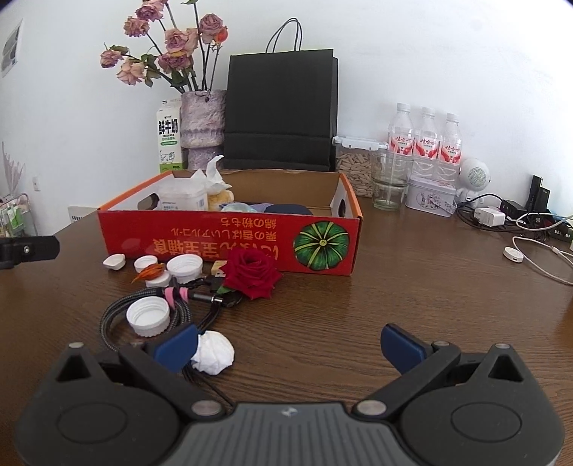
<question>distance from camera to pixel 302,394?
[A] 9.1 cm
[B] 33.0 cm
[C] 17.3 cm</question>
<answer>[C] 17.3 cm</answer>
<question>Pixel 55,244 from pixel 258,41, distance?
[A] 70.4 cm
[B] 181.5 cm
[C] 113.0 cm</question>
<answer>[A] 70.4 cm</answer>
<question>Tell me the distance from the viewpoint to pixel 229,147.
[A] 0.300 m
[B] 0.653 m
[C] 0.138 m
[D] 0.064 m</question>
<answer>[B] 0.653 m</answer>
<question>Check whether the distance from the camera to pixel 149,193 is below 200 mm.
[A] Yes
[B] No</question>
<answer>[B] No</answer>
